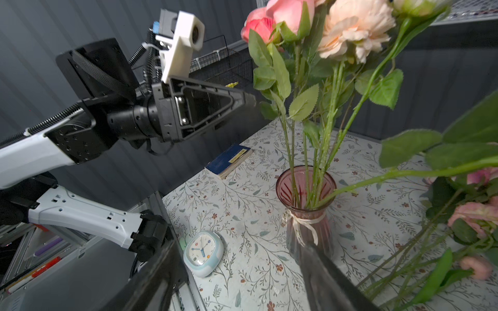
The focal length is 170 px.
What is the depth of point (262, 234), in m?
0.486
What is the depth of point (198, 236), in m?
0.495
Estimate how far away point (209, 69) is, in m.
0.692
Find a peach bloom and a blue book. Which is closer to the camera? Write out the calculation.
Peach bloom: pixel (358, 22), depth ≈ 18.0 cm
Blue book: pixel (223, 164), depth ≈ 74.2 cm
Compare the depths: 18.0 < 74.2
Answer: peach bloom
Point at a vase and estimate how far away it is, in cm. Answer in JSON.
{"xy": [315, 216], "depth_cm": 29.4}
